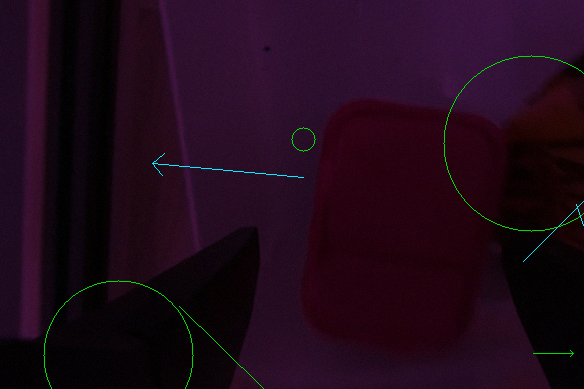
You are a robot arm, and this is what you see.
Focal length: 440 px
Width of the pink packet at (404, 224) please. 4.6 centimeters
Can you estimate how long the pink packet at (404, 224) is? 6.5 centimeters
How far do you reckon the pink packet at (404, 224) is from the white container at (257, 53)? 12.0 centimeters
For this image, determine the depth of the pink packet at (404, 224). 11.4 centimeters
